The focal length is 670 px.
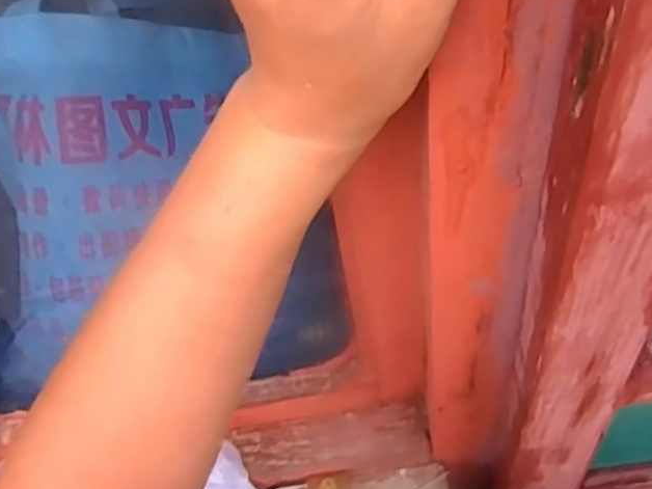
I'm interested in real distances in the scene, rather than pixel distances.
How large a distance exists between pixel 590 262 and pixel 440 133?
76mm

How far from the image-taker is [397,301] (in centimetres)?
42.3

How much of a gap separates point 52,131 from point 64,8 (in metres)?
0.080

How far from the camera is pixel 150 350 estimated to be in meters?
0.267

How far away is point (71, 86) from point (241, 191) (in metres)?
0.285

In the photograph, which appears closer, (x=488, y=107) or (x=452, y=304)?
(x=488, y=107)

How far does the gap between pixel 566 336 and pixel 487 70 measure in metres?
0.134

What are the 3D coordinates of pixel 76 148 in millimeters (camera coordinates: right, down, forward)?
(-166, -65, 470)

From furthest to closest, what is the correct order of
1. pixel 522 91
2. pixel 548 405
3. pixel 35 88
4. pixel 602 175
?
pixel 35 88 → pixel 548 405 → pixel 522 91 → pixel 602 175

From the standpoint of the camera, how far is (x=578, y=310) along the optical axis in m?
0.279

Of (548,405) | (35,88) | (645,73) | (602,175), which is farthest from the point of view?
(35,88)

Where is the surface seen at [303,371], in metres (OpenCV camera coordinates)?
(-0.015, 0.095, 0.517)

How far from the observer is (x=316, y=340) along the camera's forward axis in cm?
62.0

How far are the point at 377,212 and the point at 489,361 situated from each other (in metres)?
0.131

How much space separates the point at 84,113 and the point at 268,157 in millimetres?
282

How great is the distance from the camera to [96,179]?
480 mm

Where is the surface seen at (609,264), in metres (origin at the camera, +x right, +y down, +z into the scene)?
(0.111, 0.008, 0.252)

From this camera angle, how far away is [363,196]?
0.343 m

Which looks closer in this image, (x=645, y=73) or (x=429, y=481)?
(x=645, y=73)

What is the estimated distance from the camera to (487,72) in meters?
0.231

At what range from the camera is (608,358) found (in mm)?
319

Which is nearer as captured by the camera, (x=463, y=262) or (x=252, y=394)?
(x=463, y=262)

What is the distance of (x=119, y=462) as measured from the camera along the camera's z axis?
0.279 metres
